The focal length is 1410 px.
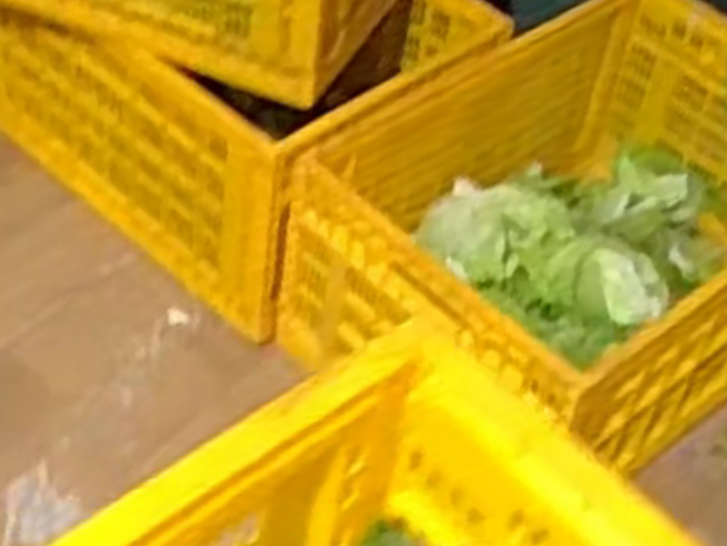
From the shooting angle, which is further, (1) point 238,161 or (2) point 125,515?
(1) point 238,161

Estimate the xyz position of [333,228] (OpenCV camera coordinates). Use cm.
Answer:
(-2.9, -4.4, 138.5)

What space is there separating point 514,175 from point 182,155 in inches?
15.68

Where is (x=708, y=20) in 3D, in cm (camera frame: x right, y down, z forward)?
(37.5, -27.6, 157.2)

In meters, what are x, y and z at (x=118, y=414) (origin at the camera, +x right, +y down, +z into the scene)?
(-0.262, 0.152, 1.497)

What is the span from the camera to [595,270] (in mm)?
1497

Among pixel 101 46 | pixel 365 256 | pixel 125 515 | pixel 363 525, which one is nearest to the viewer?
pixel 125 515

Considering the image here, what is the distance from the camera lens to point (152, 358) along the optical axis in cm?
154.1

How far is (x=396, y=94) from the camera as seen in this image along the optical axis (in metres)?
1.502

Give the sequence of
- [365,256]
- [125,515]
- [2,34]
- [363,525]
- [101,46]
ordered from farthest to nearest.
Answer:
[2,34]
[101,46]
[365,256]
[363,525]
[125,515]

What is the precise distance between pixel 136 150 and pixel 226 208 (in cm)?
14.2

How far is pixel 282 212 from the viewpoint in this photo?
56.05 inches

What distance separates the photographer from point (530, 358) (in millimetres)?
1247

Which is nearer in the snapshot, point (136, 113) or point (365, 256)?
point (365, 256)

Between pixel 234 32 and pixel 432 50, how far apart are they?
292mm

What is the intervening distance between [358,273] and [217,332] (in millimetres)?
253

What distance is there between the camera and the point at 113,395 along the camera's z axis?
1.511 m

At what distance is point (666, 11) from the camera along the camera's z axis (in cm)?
160.9

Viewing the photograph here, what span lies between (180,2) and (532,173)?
469 millimetres

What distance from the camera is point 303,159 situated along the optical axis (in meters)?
1.387

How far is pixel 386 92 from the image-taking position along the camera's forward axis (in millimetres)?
1513

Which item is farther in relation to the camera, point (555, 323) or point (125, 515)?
point (555, 323)

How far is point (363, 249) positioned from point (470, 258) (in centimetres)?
19.6
